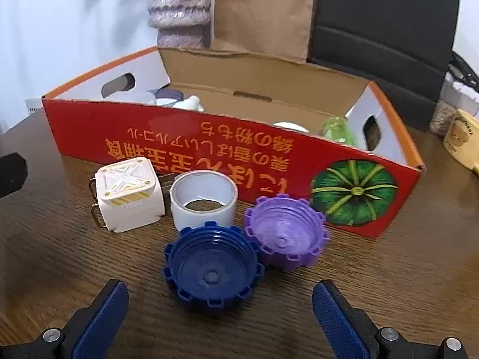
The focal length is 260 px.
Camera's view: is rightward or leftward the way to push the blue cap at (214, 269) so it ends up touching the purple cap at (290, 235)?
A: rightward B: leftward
A
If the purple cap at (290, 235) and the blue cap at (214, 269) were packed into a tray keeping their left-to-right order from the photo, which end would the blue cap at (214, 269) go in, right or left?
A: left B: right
A
